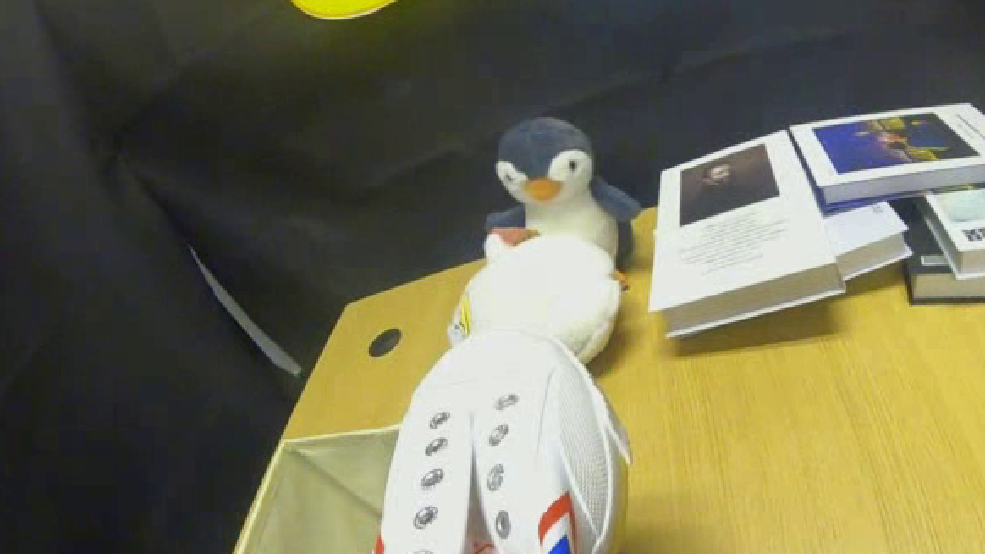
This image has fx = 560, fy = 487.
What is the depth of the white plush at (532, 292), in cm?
55.6
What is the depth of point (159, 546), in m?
0.735
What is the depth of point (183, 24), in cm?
57.3
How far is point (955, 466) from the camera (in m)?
0.322
